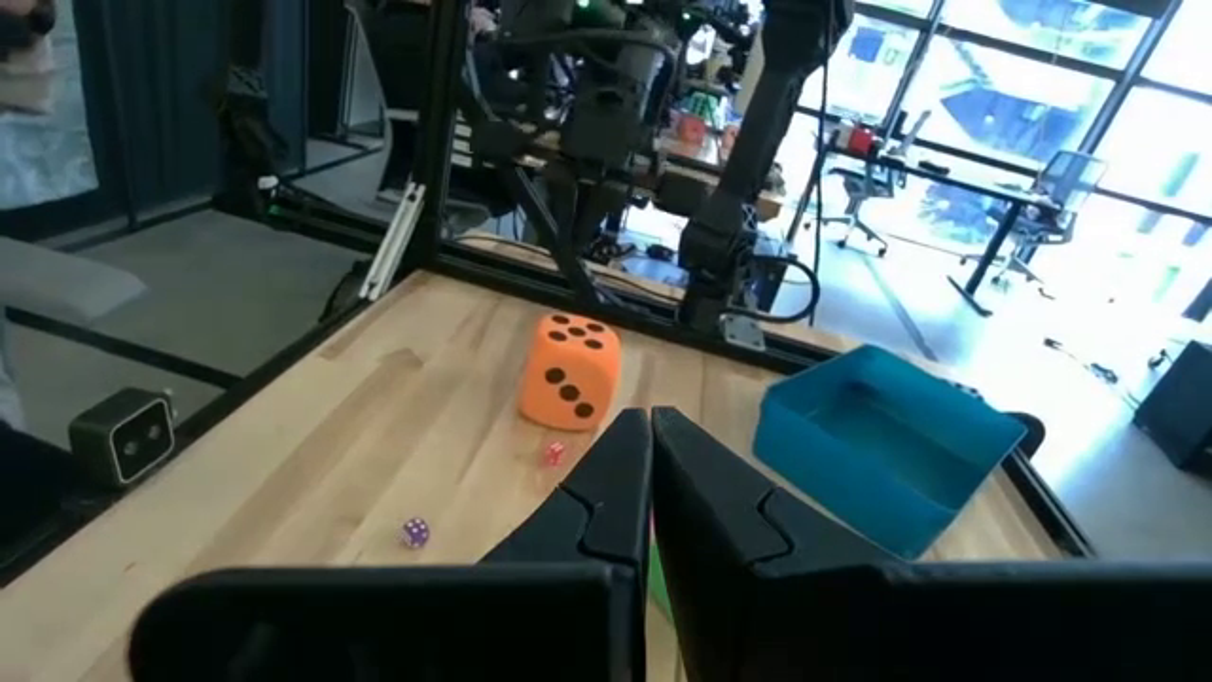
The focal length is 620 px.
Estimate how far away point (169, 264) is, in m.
2.32
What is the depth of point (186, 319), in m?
2.05
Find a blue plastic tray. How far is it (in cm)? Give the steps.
Location: (891, 444)
Edge pixels: (800, 375), (968, 499)
Span in pixels = sqrt((968 - 800)**2 + (499 - 375)**2) = 209 px
Actual span ~ 20.8 cm
Distance from the camera = focal length * actual span / span in pixels = 620 * 20.8 / 209 = 61.7 cm
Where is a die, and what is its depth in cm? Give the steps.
Location: (574, 362)
Edge pixels: (557, 429), (586, 319)
Span in pixels = sqrt((586 - 557)**2 + (429 - 319)**2) = 114 px
Actual span ~ 10.3 cm
Distance from the camera = focal length * actual span / span in pixels = 620 * 10.3 / 114 = 56.0 cm
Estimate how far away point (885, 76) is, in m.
4.23
